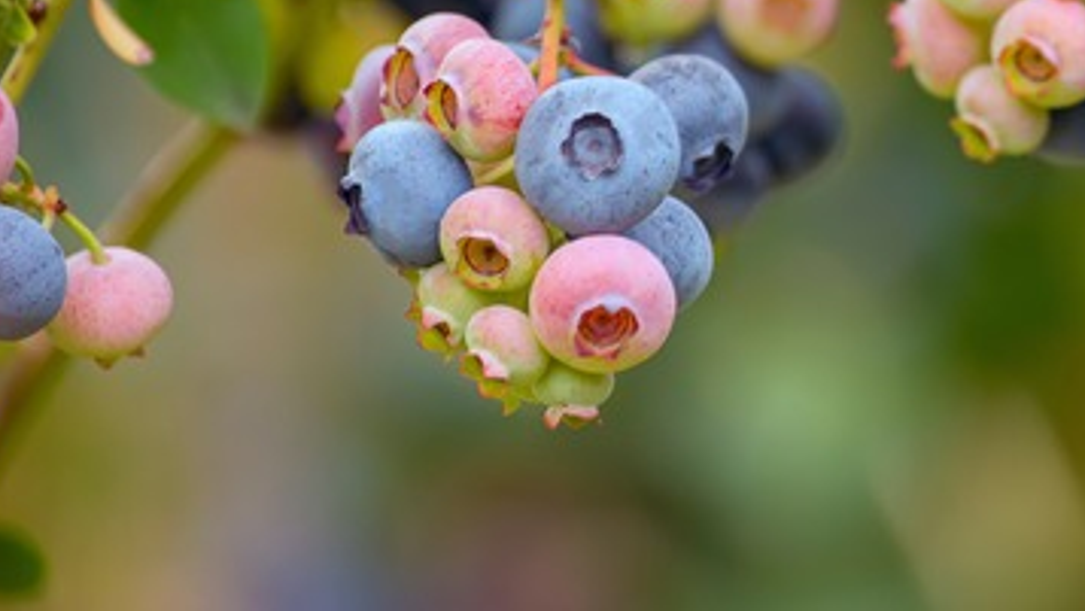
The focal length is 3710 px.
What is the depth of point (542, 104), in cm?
32.2
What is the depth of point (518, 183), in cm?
32.5
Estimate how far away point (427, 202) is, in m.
0.321
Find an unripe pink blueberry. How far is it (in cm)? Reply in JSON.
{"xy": [603, 305], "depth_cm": 31.7}
